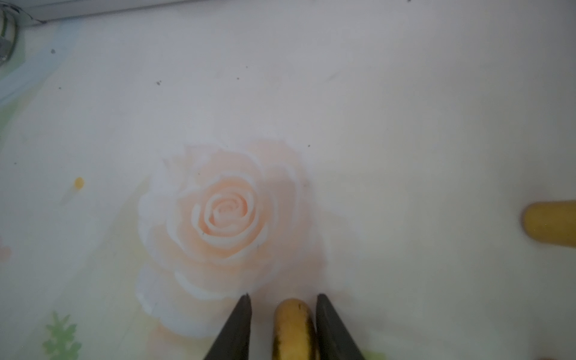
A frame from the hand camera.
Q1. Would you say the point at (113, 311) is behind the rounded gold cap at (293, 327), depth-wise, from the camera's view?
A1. Yes

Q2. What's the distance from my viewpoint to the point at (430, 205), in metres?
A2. 0.10m

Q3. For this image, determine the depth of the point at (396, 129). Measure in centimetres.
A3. 10cm

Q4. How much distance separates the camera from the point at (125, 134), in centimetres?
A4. 11cm

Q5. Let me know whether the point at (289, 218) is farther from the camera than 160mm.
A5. No

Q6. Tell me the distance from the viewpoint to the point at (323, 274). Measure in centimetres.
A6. 10cm

